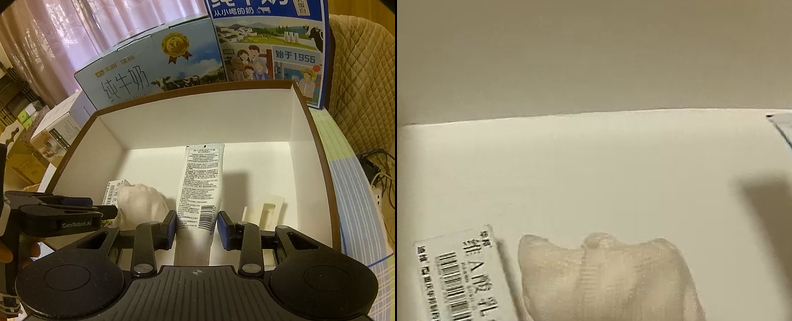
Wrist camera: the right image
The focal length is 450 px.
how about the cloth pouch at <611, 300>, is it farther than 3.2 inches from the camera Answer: yes
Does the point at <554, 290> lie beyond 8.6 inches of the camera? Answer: no
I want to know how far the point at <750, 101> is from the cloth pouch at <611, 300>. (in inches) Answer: approximately 8.2 inches
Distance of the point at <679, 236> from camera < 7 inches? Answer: no
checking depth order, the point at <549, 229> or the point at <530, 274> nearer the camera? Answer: the point at <530, 274>
